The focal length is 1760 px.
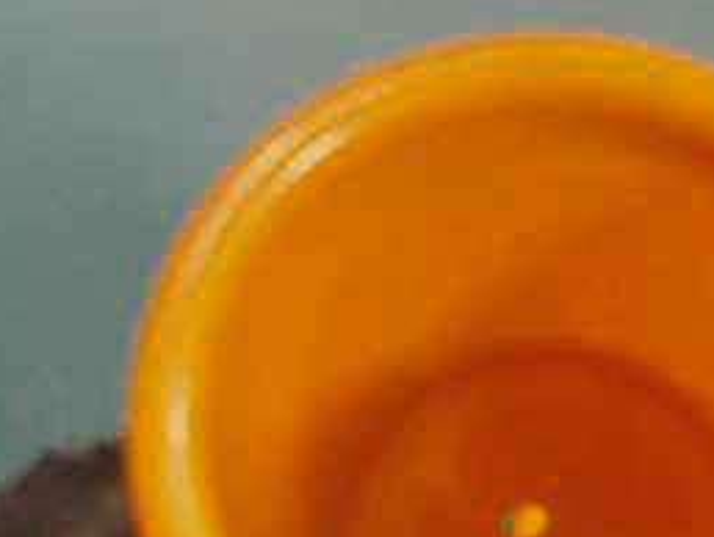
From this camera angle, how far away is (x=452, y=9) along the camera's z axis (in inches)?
10.71

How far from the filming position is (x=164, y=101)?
0.27 metres

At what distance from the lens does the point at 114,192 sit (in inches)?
10.66

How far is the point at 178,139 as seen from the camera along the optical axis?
10.69 inches

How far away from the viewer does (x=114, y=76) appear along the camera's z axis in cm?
27.5

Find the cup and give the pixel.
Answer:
[541,430]

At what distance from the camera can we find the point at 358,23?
273mm

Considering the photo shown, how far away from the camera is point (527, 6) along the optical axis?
0.27 meters

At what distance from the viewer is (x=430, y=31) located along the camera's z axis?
272mm
